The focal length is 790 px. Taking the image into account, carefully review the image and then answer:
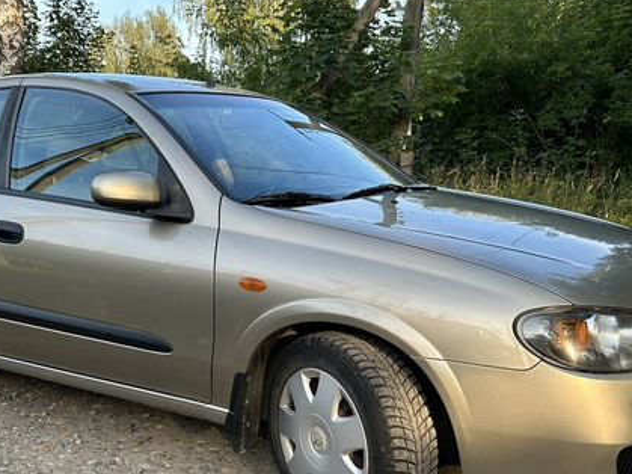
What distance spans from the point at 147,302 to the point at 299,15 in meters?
7.20

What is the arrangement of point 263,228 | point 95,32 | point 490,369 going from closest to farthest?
point 490,369 < point 263,228 < point 95,32

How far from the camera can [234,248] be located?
290 centimetres

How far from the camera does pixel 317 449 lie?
277 cm

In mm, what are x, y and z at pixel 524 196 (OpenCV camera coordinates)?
(2812, -532, 11047)

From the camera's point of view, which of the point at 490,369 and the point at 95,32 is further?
the point at 95,32

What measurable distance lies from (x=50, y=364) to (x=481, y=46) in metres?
14.0

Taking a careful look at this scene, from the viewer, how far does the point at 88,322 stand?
10.6 feet

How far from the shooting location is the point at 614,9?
15.1 m

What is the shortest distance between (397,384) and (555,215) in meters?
1.36

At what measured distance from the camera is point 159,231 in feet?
10.0

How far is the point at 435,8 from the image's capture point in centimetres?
1800

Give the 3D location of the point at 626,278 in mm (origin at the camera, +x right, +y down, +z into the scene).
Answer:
(1024, 140, 2702)

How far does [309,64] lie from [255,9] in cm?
329

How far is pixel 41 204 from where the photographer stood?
3.37 metres

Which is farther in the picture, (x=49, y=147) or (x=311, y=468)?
(x=49, y=147)

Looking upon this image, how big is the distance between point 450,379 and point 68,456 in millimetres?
1848

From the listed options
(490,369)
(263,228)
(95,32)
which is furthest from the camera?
(95,32)

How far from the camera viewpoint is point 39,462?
11.0ft

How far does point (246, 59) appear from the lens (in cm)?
1101

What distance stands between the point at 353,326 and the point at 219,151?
1032mm

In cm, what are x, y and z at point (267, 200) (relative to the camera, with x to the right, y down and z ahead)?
(-19, -14, 308)

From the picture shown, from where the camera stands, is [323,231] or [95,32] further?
[95,32]
